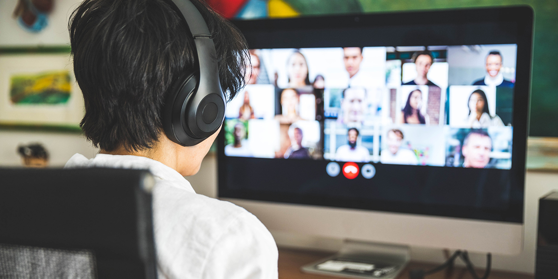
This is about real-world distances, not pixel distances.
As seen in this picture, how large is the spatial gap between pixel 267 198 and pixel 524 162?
636mm

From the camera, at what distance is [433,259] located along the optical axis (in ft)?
3.99

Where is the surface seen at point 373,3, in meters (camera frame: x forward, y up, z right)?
(1.23, 0.40, 0.28)

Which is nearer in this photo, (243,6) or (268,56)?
(268,56)

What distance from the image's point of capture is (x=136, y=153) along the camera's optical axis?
545mm

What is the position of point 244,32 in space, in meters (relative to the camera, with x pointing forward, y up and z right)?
(1.16, 0.30, -0.10)

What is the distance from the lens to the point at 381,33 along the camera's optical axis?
102 cm

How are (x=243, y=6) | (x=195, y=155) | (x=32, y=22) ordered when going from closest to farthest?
(x=195, y=155) < (x=243, y=6) < (x=32, y=22)

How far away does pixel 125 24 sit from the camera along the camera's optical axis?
47 centimetres

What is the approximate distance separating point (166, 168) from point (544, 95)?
3.36 feet

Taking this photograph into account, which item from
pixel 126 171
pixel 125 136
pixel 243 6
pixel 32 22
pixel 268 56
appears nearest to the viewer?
pixel 126 171

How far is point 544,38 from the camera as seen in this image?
107 centimetres

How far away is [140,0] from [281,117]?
0.65m

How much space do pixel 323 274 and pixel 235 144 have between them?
0.43 meters

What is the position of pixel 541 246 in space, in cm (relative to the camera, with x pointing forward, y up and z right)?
(84, -21, 53)

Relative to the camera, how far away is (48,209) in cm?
27

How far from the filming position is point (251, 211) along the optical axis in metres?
1.18

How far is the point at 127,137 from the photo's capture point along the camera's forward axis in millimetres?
525

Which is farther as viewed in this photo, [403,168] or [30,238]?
[403,168]

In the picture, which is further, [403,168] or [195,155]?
[403,168]

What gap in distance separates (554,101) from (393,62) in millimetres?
454

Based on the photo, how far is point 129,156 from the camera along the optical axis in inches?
19.6

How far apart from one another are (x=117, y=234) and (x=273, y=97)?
89 centimetres
